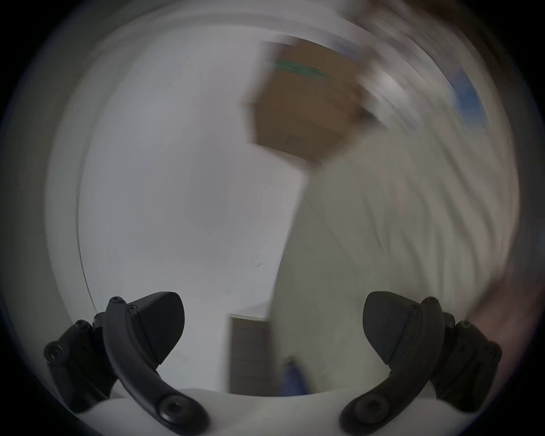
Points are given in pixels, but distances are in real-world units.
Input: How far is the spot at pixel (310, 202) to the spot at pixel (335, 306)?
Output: I'd say 0.636 metres.
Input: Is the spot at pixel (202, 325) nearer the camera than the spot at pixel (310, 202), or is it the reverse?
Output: The spot at pixel (310, 202) is nearer the lens.
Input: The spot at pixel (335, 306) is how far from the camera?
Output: Roughly 0.458 metres from the viewpoint.
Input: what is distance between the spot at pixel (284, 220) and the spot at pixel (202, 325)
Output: Looks like 1.406 metres.
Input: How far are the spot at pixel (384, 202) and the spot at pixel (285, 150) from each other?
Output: It's about 0.915 metres.
